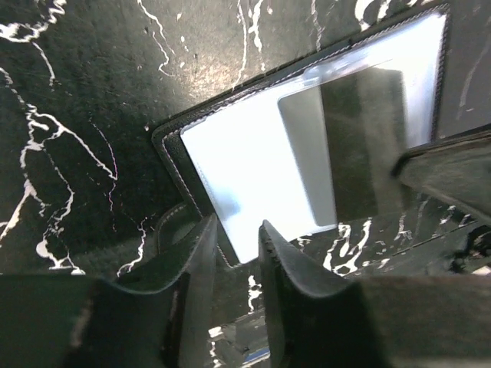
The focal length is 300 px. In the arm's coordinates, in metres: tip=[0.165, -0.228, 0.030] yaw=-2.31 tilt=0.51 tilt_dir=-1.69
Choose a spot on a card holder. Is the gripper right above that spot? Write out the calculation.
Card holder: at (166, 138)
Where the gripper would land: (227, 210)
Error right in the picture ≈ -0.025 m
Error up in the picture ≈ 0.044 m
Picture right, in the arm's axes = (cos(yaw), sin(yaw)) = (cos(-2.31), sin(-2.31)) = (-0.674, -0.739)
Picture up, in the arm's axes = (-sin(yaw), cos(yaw)) = (0.739, -0.674)
Move = error right × picture right + error up × picture up = -0.025 × (-0.674, -0.739) + 0.044 × (0.739, -0.674) = (0.049, -0.011) m
Goal = tip + move = (0.165, -0.228) + (0.049, -0.011) = (0.214, -0.239) m
Length of the move = √(0.049² + (-0.011)²) = 0.050 m
Lined up (within 0.02 m)? 0.050 ≥ 0.02, so no
